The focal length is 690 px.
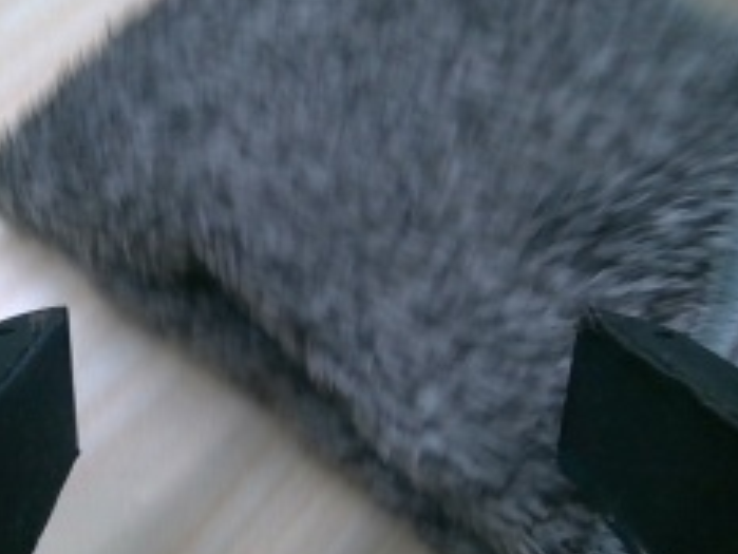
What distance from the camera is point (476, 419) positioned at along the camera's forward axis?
0.104 metres

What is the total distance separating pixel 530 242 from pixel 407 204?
0.073ft

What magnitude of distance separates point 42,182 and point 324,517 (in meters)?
0.090

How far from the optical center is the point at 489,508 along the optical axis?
0.324 ft

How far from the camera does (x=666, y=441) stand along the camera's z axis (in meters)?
0.076

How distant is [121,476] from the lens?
0.121 meters

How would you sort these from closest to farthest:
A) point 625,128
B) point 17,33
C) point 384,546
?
point 384,546, point 625,128, point 17,33

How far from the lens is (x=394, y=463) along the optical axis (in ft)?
0.368

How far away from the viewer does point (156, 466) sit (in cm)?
12.3

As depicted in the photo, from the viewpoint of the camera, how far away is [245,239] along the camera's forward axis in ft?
0.362

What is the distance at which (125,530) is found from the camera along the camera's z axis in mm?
117

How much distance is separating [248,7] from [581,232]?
0.078 metres

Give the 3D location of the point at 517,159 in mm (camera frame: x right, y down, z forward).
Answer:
(27, -22, 136)

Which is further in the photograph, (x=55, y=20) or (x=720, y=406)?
(x=55, y=20)

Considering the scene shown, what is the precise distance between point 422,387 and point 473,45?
0.080 meters

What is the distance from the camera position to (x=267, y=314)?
105mm

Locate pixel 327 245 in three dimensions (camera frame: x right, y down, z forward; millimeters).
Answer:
(-7, -5, 113)

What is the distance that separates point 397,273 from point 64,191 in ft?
0.232

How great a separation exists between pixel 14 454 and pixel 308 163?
71mm

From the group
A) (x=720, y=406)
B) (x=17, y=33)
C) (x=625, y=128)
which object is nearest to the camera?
(x=720, y=406)

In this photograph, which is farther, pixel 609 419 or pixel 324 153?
pixel 324 153

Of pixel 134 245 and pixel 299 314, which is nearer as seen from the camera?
pixel 299 314

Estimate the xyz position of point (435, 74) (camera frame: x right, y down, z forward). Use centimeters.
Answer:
(1.3, -4.0, 14.3)
